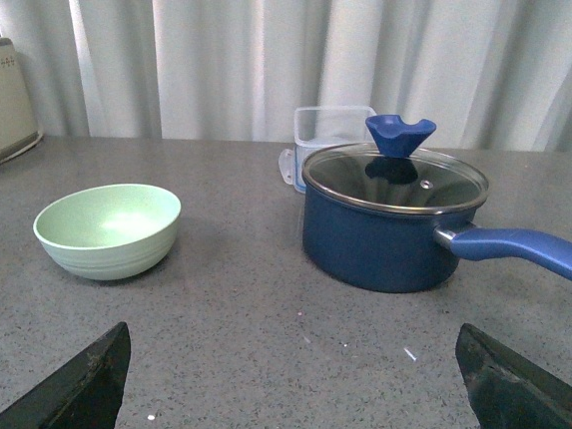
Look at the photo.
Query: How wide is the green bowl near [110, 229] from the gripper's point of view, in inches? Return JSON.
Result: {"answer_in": 4.9}
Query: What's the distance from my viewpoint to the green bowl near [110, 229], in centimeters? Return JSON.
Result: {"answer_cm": 44.2}
